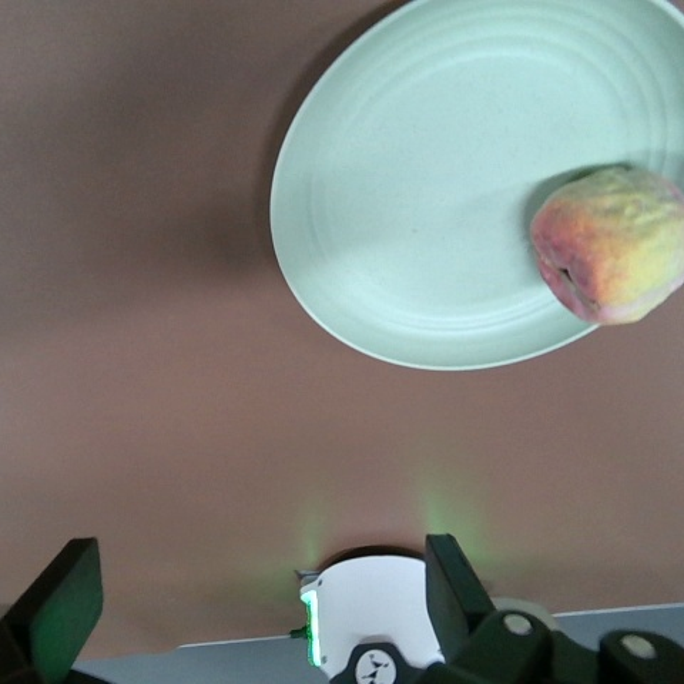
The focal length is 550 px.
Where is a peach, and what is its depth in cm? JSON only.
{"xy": [614, 244], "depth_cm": 25.7}
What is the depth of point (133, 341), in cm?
39.0
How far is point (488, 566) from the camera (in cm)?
61.5
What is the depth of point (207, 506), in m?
0.54
